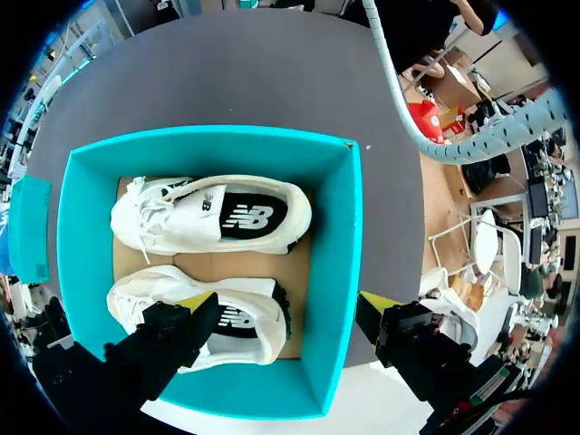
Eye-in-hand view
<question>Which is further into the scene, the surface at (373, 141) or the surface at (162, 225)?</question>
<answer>the surface at (373, 141)</answer>
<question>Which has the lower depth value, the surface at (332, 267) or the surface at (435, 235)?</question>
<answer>the surface at (332, 267)</answer>
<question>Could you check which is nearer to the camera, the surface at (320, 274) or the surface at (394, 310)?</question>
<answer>the surface at (394, 310)</answer>
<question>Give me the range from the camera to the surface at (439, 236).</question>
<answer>116.9 centimetres</answer>
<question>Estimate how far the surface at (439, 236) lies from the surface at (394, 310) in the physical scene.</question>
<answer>159.7 centimetres</answer>
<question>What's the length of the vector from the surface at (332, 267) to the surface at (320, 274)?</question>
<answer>4.2 centimetres</answer>
